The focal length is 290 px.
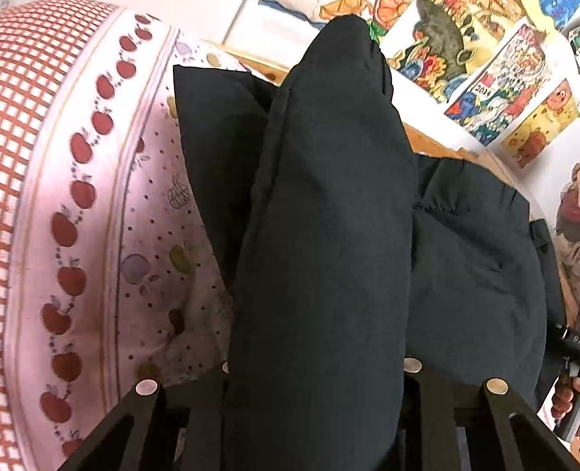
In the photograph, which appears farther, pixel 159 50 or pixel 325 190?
pixel 159 50

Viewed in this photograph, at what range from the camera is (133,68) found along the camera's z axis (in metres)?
0.177

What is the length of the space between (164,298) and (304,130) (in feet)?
0.437

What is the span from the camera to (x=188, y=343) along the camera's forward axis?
160 mm

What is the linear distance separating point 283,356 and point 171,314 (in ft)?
0.401

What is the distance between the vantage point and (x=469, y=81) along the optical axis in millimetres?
562

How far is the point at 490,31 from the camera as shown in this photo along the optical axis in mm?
438

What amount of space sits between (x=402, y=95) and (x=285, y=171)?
656 millimetres

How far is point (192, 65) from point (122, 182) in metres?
0.142

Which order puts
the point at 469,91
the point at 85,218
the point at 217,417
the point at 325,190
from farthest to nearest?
the point at 469,91
the point at 85,218
the point at 325,190
the point at 217,417

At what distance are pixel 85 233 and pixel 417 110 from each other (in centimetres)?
73.5

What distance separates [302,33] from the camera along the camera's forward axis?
1.520 ft

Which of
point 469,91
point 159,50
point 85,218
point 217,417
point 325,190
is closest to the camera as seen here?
point 217,417

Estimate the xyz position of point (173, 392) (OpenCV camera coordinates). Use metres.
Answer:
(-0.037, 0.047, 0.076)

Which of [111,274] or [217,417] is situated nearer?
[217,417]

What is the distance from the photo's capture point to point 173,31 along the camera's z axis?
0.220 meters

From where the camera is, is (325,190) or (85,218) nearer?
(325,190)

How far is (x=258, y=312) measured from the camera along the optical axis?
7.6 centimetres

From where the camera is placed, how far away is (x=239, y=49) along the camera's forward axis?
0.475 m

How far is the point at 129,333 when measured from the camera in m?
0.144

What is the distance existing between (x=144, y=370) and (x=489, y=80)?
87.4cm

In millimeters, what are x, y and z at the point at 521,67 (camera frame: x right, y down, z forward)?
(611, -467, 510)

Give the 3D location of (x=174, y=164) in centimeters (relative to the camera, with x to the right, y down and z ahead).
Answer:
(-8.8, -5.3, 20.5)
